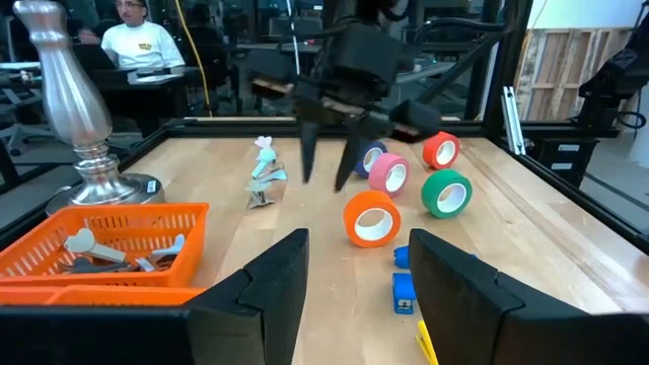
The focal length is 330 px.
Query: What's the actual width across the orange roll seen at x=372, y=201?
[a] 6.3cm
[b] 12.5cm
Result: [a]
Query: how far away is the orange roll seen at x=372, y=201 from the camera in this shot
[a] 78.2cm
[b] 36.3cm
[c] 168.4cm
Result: [b]
